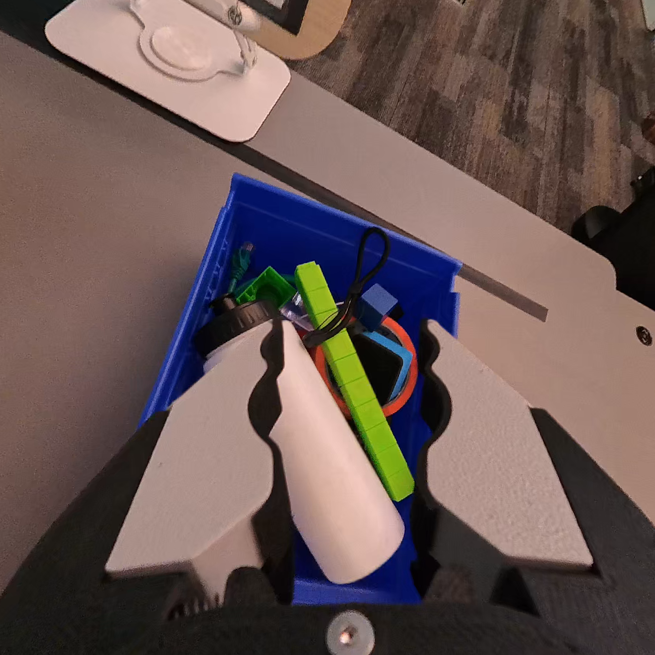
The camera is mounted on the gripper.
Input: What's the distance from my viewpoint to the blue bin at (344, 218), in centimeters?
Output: 35.2 cm.
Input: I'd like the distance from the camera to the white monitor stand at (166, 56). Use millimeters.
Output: 487 mm.
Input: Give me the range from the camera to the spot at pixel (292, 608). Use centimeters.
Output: 5.1 cm.
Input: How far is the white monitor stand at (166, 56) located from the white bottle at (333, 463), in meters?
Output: 0.480 m.
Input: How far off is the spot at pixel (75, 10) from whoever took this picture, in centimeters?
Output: 48.5 cm.
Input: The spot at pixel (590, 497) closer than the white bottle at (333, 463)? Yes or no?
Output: Yes.
